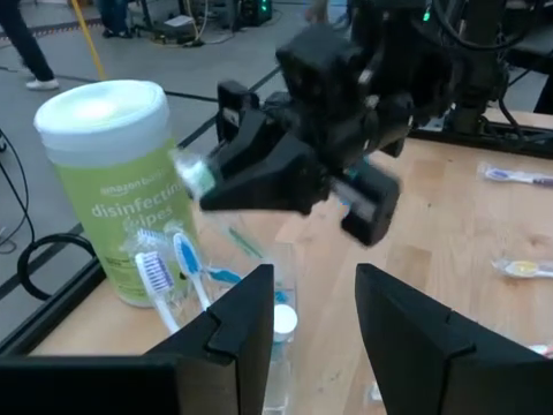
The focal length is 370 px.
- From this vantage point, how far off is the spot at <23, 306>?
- 149.7 cm
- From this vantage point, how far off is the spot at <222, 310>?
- 7.4 cm
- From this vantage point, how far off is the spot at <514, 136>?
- 62.3 cm
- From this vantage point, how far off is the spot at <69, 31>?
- 483.1 cm
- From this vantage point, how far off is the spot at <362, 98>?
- 25.8 cm
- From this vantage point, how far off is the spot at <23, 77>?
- 366.3 cm
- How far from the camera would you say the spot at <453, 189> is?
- 54.5 cm
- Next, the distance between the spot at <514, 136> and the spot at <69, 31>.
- 564.8 cm
